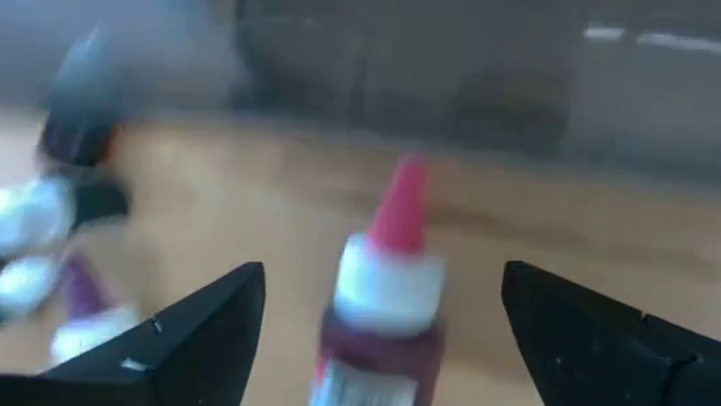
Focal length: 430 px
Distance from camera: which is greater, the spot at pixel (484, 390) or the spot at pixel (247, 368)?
The spot at pixel (484, 390).
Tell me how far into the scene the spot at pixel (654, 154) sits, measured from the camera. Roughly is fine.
108 millimeters.
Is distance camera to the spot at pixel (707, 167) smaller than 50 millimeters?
No.
